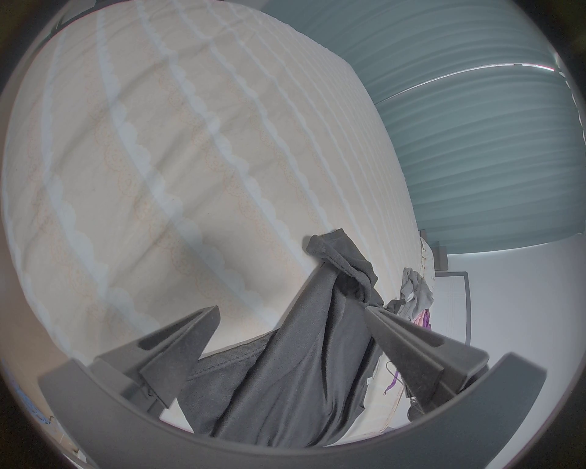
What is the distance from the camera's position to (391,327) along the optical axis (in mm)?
64

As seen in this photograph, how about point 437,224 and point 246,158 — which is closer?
point 246,158

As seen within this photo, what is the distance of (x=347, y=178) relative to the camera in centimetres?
29.9

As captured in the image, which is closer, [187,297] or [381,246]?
[187,297]

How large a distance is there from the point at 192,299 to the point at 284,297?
3.77 inches

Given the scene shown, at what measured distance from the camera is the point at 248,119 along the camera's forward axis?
159 millimetres

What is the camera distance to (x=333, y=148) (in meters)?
0.28

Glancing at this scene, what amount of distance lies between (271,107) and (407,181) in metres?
1.54

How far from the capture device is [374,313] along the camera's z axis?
0.08 meters

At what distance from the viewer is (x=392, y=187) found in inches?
23.49

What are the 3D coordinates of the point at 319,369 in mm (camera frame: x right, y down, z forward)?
(40, 203, 191)

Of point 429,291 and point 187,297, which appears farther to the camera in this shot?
point 429,291

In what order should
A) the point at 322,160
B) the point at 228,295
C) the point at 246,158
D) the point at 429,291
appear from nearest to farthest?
the point at 228,295
the point at 246,158
the point at 322,160
the point at 429,291

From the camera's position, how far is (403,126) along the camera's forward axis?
972mm

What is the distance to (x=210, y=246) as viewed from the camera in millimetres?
125

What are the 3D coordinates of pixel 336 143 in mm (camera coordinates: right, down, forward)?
(91, -188, 292)

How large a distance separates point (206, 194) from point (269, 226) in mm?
71

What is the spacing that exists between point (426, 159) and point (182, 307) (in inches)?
66.13

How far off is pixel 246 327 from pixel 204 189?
13.4 cm

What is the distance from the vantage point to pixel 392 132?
3.450 ft

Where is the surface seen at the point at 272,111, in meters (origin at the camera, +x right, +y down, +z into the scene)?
(-0.028, -0.170, 0.185)

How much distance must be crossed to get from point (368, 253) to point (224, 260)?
30.1 centimetres

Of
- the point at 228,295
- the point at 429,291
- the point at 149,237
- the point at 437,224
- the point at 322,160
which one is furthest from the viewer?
the point at 437,224
